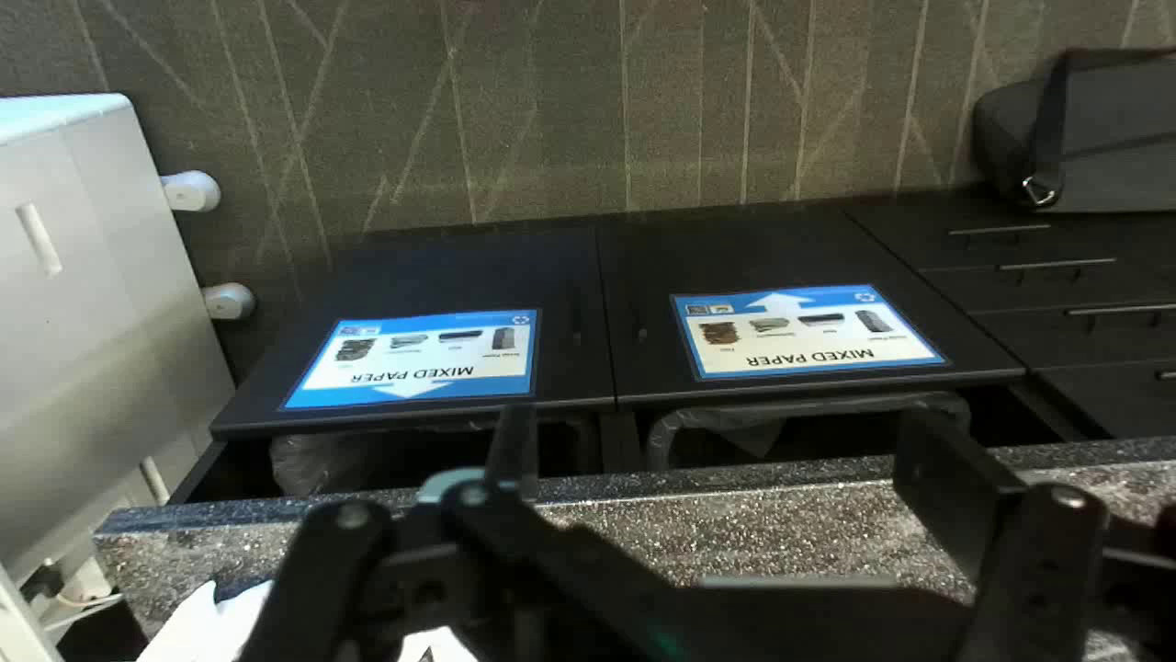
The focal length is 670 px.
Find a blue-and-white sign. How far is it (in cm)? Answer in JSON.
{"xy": [430, 357], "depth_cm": 84.6}
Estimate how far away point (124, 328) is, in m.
1.12
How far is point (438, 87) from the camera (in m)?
1.21
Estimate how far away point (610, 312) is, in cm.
92.4
